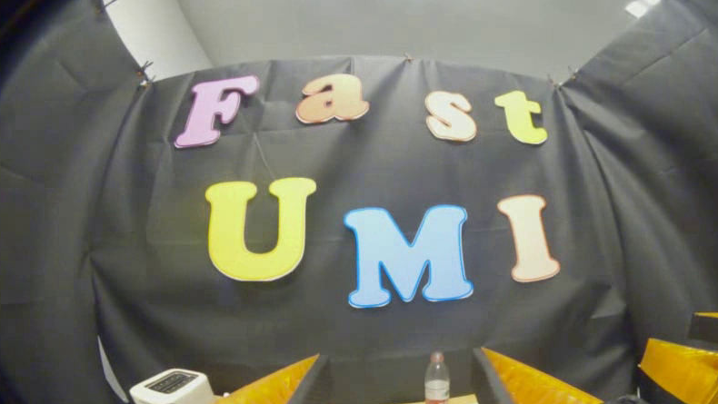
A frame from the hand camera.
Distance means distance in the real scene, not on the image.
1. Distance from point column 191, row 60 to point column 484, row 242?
around 2.812 m
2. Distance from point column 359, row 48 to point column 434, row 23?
around 0.723 m
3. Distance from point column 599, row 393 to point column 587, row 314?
around 0.302 m
